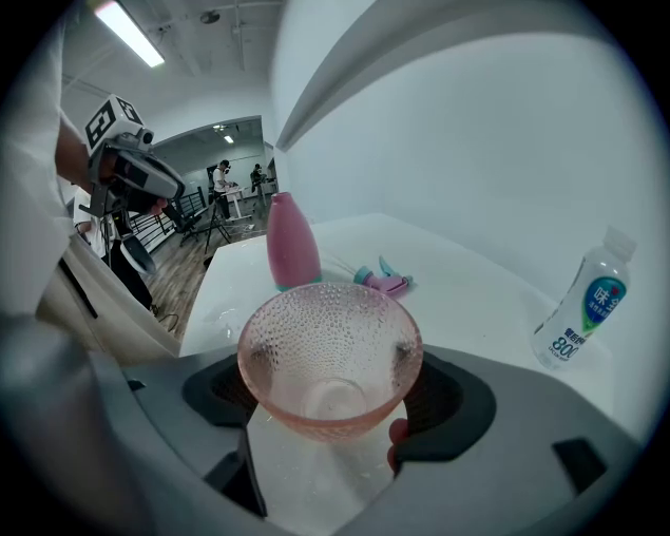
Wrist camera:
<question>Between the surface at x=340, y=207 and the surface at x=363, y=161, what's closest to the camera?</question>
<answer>surface at x=363, y=161</answer>
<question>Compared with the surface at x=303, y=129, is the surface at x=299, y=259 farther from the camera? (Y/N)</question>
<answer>N</answer>
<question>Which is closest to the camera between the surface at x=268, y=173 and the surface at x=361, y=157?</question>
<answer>surface at x=361, y=157</answer>
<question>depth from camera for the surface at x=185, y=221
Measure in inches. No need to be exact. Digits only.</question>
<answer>101</answer>
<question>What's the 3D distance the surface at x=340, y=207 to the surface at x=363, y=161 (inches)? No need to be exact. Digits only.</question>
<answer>17</answer>
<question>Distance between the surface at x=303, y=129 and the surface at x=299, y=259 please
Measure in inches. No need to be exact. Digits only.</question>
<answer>73</answer>
